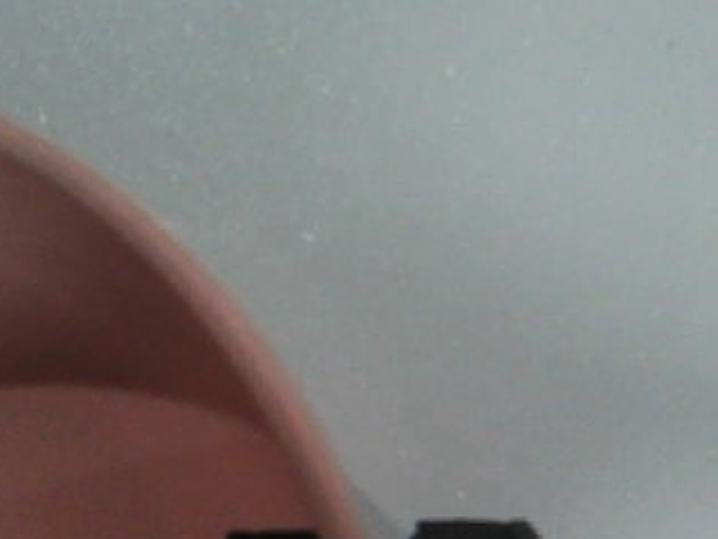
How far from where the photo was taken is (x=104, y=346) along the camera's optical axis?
0.150m

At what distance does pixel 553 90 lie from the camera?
17.9cm

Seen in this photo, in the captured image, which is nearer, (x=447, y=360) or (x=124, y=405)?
(x=124, y=405)

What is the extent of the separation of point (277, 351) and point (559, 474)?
0.049 metres

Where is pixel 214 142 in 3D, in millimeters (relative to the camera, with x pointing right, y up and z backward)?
(-24, 21, -180)

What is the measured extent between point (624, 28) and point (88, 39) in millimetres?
87

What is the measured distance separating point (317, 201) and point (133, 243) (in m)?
0.040

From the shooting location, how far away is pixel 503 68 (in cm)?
18.0

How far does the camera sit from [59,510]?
154mm

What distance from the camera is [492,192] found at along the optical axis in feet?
0.583

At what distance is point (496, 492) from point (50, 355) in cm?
7.2

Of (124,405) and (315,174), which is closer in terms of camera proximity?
(124,405)

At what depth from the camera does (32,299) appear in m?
0.145

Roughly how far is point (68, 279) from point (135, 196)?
3.9cm

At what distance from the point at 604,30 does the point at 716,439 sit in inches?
2.64

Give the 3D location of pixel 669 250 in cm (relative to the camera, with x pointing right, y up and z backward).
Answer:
(4.9, 0.3, -17.5)

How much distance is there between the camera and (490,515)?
0.567 ft

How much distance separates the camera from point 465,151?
0.586 ft

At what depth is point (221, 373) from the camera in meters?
0.152

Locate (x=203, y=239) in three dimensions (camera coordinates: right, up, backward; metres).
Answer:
(-0.025, 0.005, -0.179)

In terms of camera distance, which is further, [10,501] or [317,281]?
[317,281]
